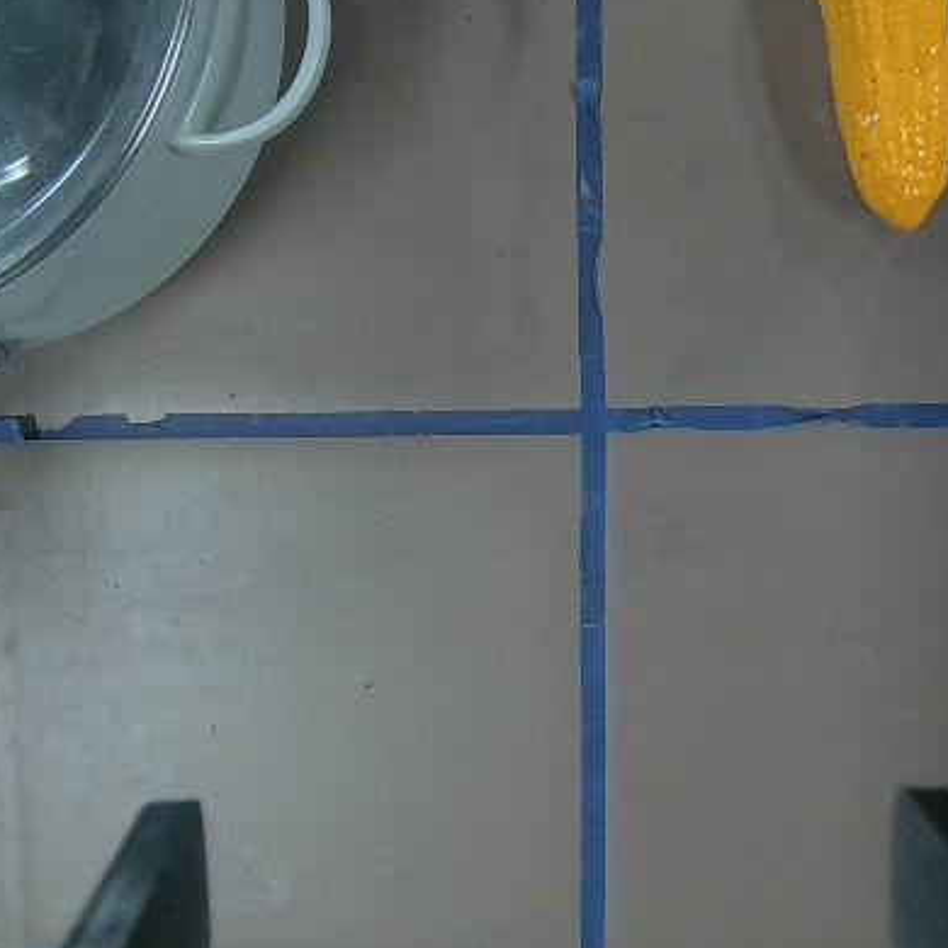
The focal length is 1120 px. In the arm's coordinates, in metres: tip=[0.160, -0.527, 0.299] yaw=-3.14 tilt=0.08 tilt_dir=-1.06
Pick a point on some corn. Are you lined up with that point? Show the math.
Corn: at (886, 30)
Spot straight below the gripper: (520, 540)
Error right in the image ≈ 0.133 m
Error up in the image ≈ 0.191 m
Image right, in the arm's axes = (cos(yaw), sin(yaw)) = (cos(-3.14), sin(-3.14)) = (-1.000, -0.002)
Image up, in the arm's axes = (-sin(yaw), cos(yaw)) = (0.002, -1.000)
Move = error right × image right + error up × image up = 0.133 × (-1.000, -0.002) + 0.191 × (0.002, -1.000) = (-0.133, -0.191) m
New position = tip + move = (0.160, -0.527) + (-0.133, -0.191) = (0.027, -0.718) m
Distance to move = √((-0.133)² + (-0.191)²) = 0.233 m
Lined up (within 0.02 m)? 0.233 ≥ 0.02, so no
